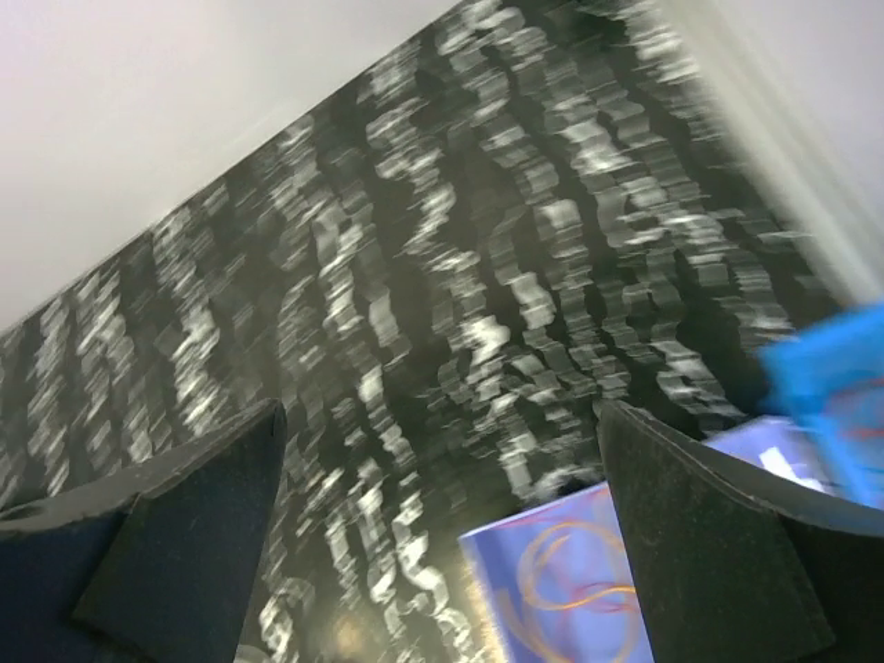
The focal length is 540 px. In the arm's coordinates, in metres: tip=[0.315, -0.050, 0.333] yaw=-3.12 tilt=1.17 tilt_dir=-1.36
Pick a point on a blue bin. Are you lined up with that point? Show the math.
Blue bin: pixel (826, 372)
Spot straight below the gripper: (605, 454)
Gap right in the picture ≈ 0.145 m
Gap up in the picture ≈ 0.043 m
Picture right, in the arm's axes = (cos(yaw), sin(yaw)) = (cos(-3.12), sin(-3.12)) = (-1.000, -0.022)
Picture up, in the arm's axes = (-sin(yaw), cos(yaw)) = (0.022, -1.000)
Move = gap right × picture right + gap up × picture up = 0.145 × (-1.000, -0.022) + 0.043 × (0.022, -1.000) = (-0.144, -0.046) m
Goal = tip + move = (0.315, -0.050) + (-0.144, -0.046) = (0.171, -0.096) m
Length of the move = √((-0.144)² + (-0.046)²) = 0.151 m
Lined up (within 0.02 m)? 0.151 ≥ 0.02, so no
